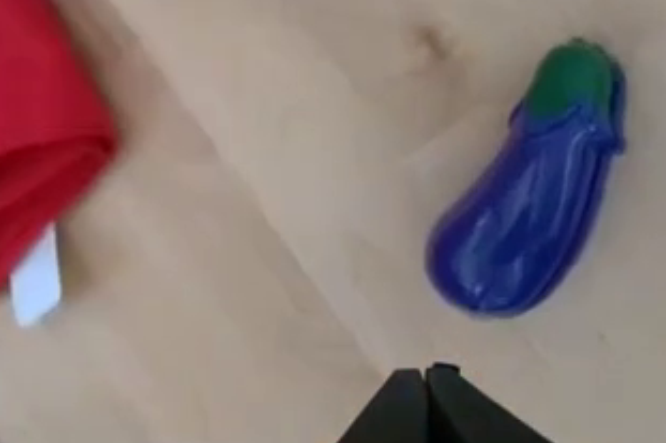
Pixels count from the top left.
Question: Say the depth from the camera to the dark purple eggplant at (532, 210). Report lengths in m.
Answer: 0.165 m

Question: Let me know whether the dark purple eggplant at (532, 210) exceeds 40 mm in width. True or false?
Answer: false

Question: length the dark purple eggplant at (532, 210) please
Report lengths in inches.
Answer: 2.8 in

